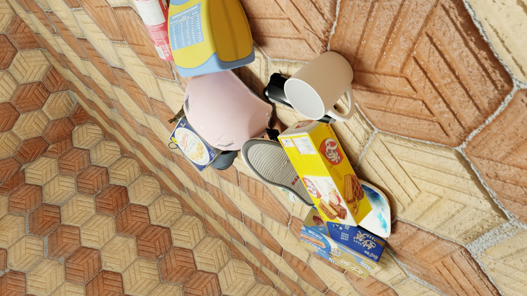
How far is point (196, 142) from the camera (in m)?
1.071
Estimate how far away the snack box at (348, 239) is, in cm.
100.6
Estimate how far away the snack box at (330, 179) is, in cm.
80.6
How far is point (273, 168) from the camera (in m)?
0.889
